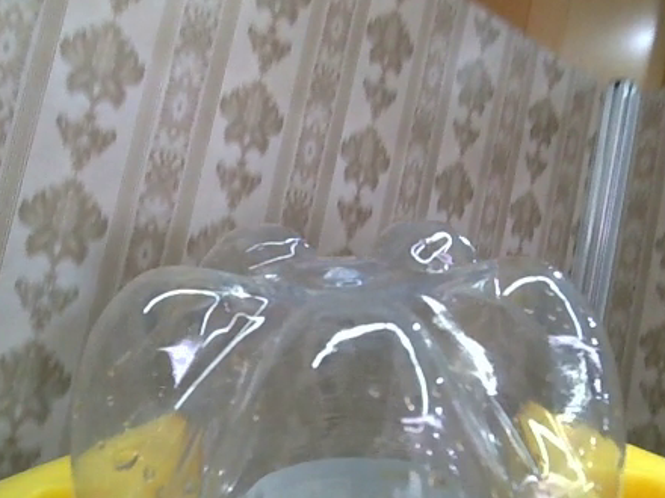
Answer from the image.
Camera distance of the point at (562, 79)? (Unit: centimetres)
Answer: 82.6 centimetres
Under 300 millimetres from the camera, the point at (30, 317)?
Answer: nope
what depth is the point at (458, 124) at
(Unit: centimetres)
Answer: 71.8 centimetres
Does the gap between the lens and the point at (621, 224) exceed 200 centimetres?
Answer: nope
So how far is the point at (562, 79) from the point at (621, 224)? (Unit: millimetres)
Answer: 229 millimetres
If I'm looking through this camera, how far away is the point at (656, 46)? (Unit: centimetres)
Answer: 223.9 centimetres
